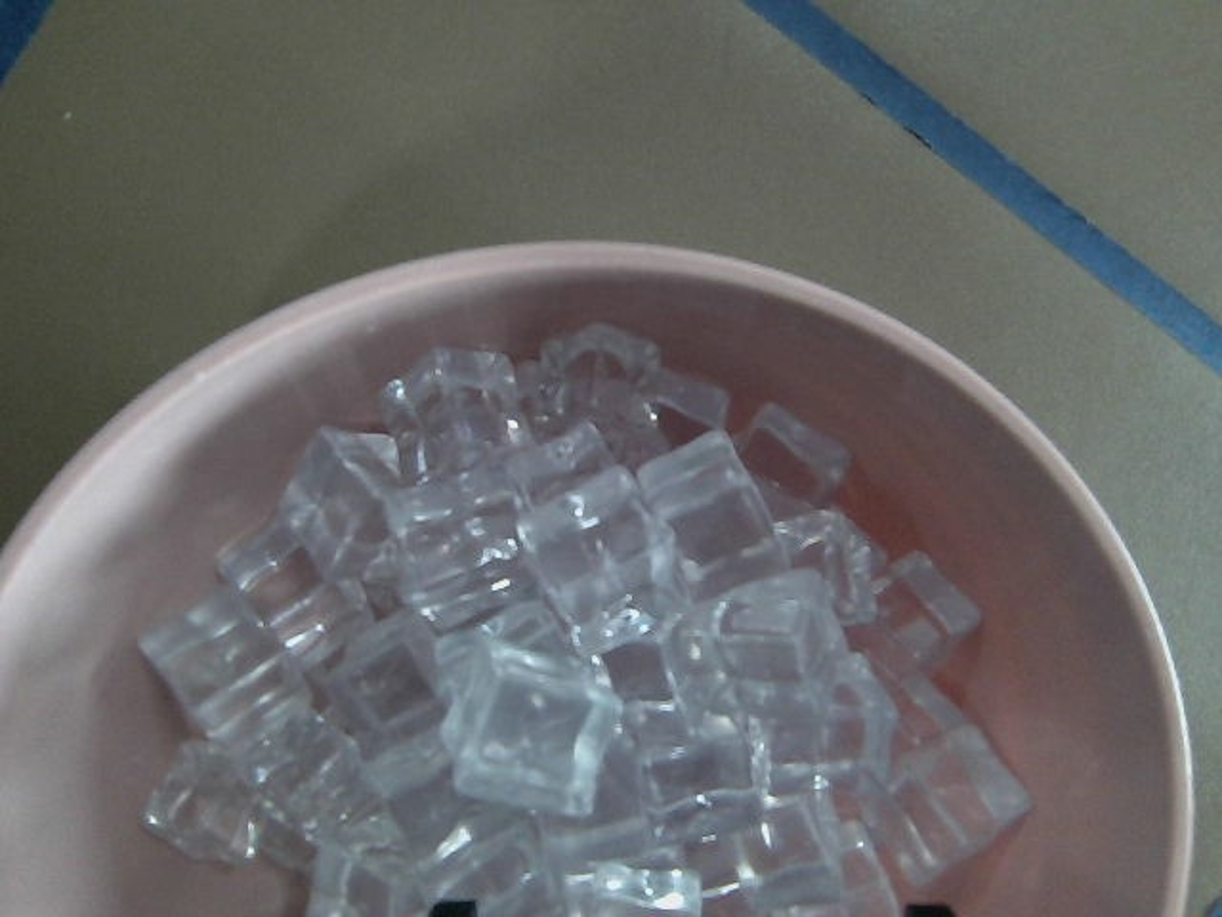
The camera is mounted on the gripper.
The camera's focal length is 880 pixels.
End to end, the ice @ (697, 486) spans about 1.1 in.
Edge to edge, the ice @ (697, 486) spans 0.7 in.
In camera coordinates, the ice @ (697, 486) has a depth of 6.5 in.
